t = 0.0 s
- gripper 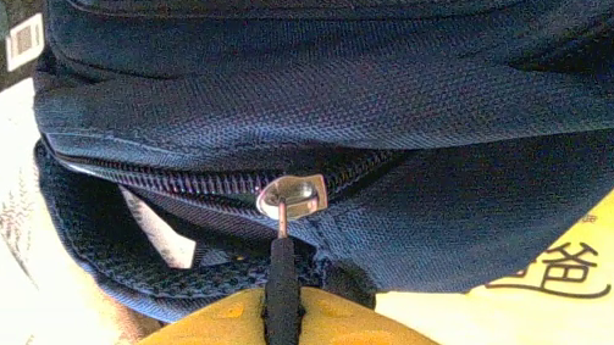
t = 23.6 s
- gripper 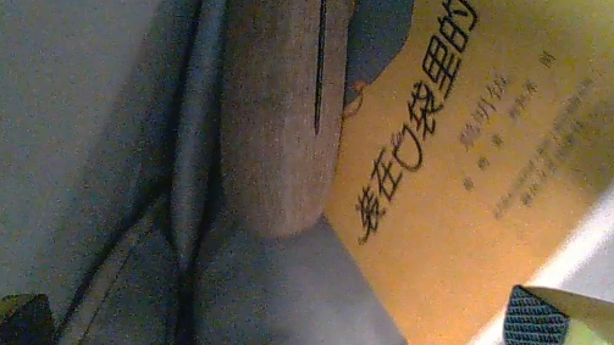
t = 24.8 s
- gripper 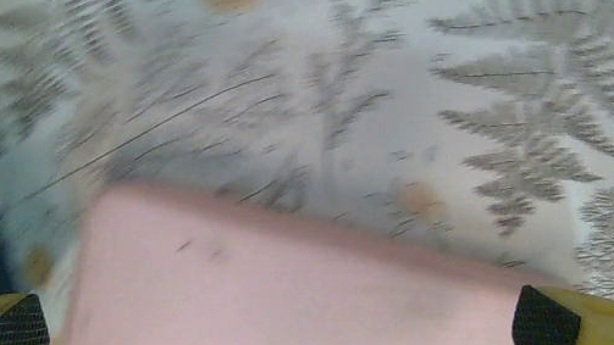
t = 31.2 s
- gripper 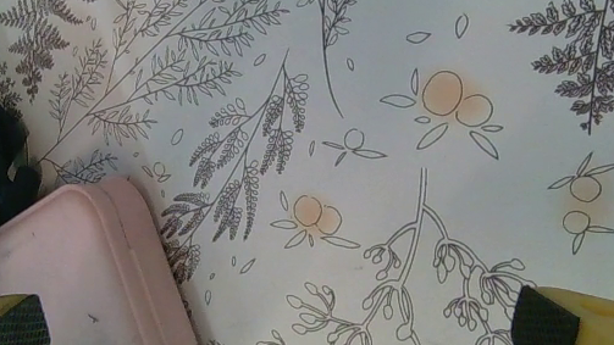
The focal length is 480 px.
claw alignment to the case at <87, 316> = left 6.9 cm / down 6.2 cm
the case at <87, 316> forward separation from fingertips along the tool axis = 5.9 cm
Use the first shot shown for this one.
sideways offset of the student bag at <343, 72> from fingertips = right 1.2 cm
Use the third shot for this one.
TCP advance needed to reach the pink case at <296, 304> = 6.1 cm
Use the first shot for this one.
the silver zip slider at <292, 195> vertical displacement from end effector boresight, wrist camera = up 2.3 cm
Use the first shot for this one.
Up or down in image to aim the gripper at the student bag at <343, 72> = up
